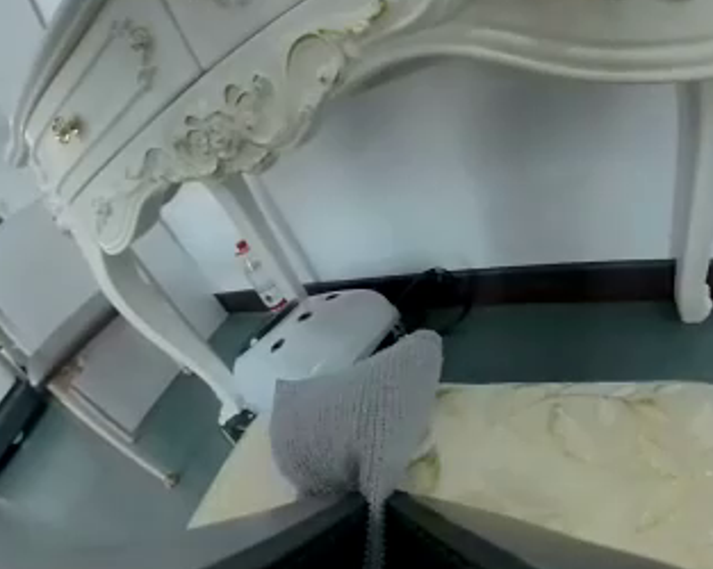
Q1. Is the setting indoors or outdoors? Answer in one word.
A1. Indoors

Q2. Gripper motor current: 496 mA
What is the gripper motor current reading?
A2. 496 mA

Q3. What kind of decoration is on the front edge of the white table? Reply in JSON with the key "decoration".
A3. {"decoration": "carved floral scrollwork"}

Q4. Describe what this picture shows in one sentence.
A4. A gripper holds a grey knitted item above a cream patterned surface, with an ornate white table, a white object with dark holes and a clear bottle with a red cap behind it.

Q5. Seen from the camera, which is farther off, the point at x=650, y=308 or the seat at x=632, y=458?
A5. the point at x=650, y=308

